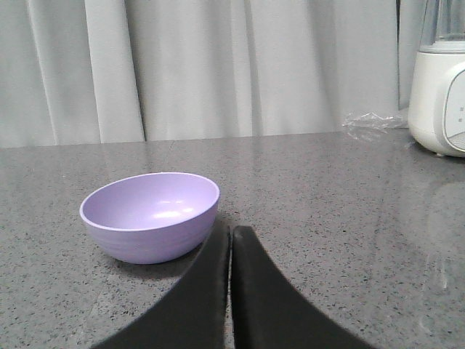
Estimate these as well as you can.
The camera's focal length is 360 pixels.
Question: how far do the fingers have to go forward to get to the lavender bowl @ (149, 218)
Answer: 252mm

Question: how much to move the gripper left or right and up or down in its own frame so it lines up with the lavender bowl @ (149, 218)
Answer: 90mm to the left, then 131mm down

